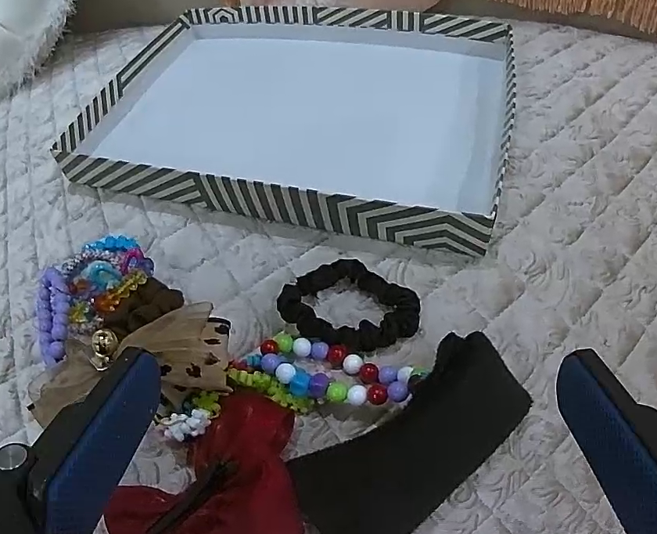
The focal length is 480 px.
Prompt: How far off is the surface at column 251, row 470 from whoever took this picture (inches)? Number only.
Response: 7.1

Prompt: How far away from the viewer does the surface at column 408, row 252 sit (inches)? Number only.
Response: 10.8

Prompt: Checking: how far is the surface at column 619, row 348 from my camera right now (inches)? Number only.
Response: 8.6

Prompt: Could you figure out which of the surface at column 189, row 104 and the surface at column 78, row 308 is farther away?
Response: surface at column 189, row 104

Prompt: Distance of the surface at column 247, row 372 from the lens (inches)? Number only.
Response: 8.9

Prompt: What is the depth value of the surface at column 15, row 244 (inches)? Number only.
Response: 12.7

